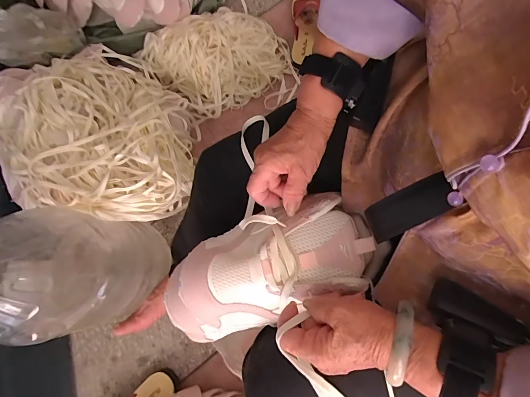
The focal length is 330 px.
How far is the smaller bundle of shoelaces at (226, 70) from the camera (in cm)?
82.5
